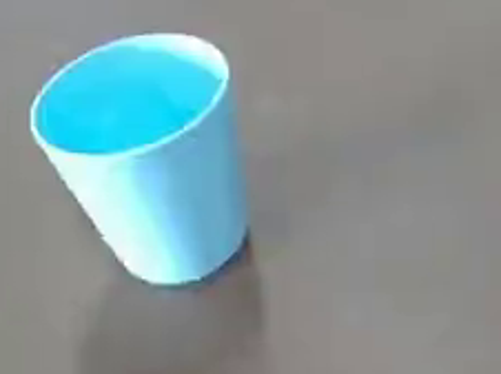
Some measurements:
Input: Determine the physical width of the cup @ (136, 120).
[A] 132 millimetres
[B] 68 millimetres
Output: B
